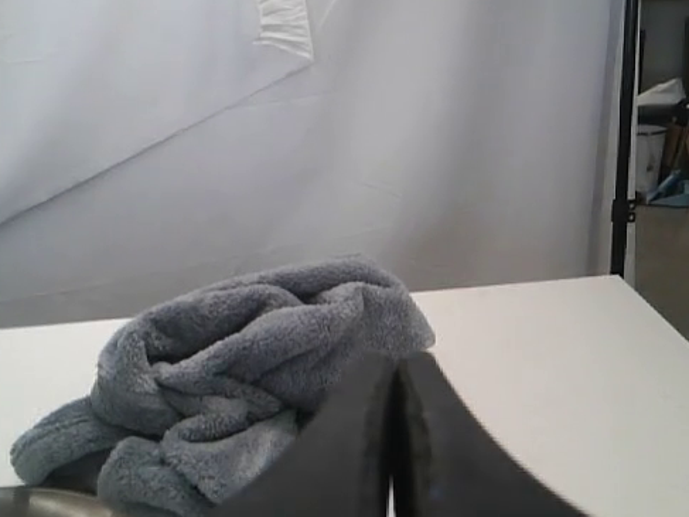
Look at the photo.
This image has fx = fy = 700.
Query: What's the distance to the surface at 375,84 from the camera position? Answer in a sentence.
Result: From the lens, the surface at 375,84 is about 108.8 cm away.
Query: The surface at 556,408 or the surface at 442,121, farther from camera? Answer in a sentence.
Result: From the camera's viewpoint, the farther of the surface at 556,408 and the surface at 442,121 is the surface at 442,121.
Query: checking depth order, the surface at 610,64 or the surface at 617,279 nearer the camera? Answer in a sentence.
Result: Comparing the surface at 610,64 with the surface at 617,279, the nearer to the camera is the surface at 617,279.
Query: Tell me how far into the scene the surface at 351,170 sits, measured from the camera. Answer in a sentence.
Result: From where the picture was taken, the surface at 351,170 is about 113.4 cm away.
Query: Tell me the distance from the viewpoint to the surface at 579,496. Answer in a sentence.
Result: Seen from the camera, the surface at 579,496 lies at a depth of 41.9 cm.
